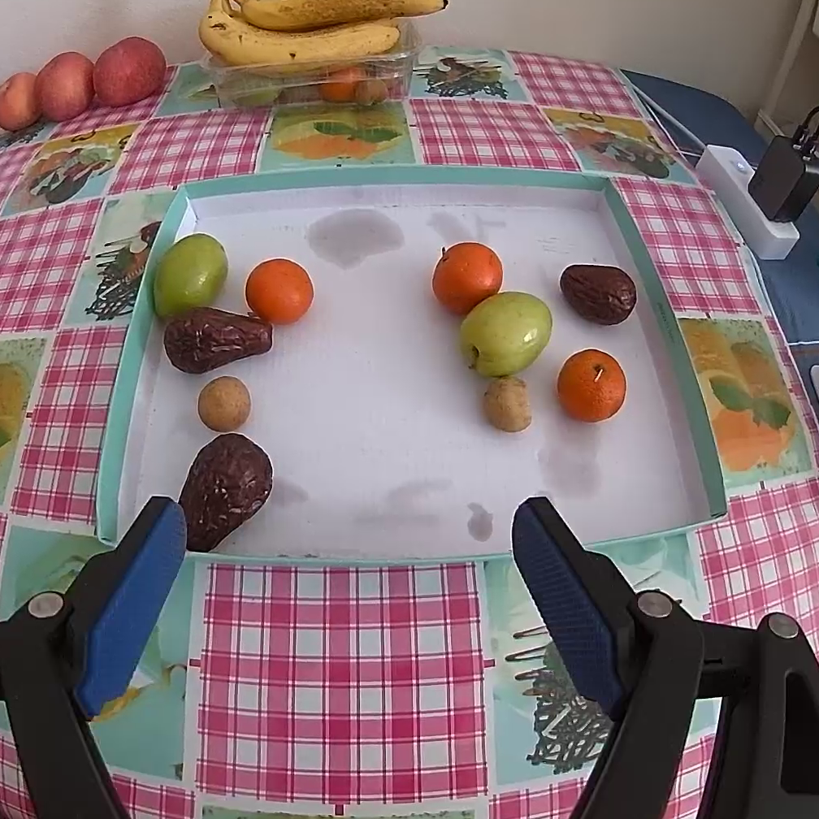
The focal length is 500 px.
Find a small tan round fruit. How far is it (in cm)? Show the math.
Pixel: (223, 401)
Endpoints: (197, 404), (250, 404)
Size in the image = 250 - 197 = 53 px
Real size: about 2.5 cm
Distance = focal length * real size / size in the image = 500 * 2.5 / 53 = 23.6 cm
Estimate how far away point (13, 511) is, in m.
0.225
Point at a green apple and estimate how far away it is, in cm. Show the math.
Pixel: (508, 328)
Endpoints: (477, 305), (533, 361)
Size in the image = sqrt((533 - 477)^2 + (361 - 305)^2) = 79 px
Real size: about 3.8 cm
Distance = focal length * real size / size in the image = 500 * 3.8 / 79 = 24.1 cm
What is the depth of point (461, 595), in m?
0.200
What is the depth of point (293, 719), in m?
0.173
